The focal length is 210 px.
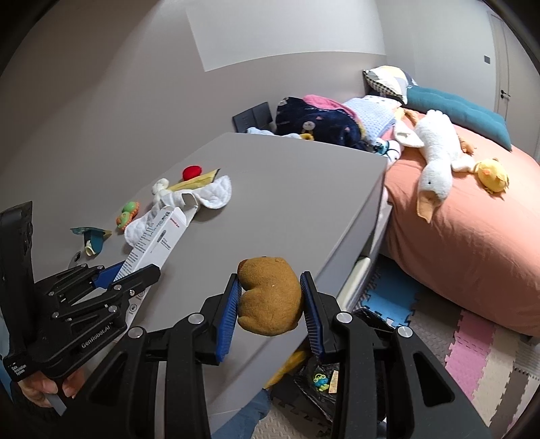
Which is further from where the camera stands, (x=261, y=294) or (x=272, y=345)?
(x=272, y=345)

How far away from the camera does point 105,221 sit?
0.418 metres

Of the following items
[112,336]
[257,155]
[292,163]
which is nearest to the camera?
[112,336]

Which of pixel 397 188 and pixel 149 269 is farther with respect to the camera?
pixel 397 188

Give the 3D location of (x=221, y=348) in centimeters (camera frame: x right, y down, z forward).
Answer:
(-1.9, 4.6, 6.8)

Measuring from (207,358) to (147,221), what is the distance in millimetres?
312

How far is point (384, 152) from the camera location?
719mm

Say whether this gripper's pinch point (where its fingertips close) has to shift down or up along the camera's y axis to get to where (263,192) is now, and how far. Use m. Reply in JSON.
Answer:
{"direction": "up", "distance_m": 0.095}

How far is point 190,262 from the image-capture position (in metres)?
0.263

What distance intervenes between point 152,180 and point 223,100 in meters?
0.329

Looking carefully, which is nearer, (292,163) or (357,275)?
(292,163)

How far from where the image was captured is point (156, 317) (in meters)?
0.213

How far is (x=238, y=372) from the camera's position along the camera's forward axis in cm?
16.0

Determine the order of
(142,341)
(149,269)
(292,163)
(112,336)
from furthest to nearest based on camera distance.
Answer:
(292,163) > (149,269) > (112,336) > (142,341)

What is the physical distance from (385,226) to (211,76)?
2.542ft

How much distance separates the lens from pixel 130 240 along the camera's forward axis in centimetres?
29.1

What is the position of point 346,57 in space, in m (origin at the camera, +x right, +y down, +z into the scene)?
(0.497, -1.124, 0.947)

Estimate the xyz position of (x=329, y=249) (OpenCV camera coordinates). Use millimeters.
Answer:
(68, 25, 232)

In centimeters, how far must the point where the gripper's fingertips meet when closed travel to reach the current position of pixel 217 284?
12.4

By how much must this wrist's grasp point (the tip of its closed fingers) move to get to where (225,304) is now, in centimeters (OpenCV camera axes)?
(-2.2, -0.1, -4.0)

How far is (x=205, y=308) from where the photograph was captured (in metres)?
0.088

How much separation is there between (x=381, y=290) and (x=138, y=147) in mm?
1111

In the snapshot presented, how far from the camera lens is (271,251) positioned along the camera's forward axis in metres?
0.249

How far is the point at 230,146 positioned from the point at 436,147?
2.775 ft

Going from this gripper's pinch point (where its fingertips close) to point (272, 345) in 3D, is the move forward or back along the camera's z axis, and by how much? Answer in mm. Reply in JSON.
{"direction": "forward", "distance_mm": 64}

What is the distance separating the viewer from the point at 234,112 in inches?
23.69

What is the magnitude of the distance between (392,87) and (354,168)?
5.089 ft
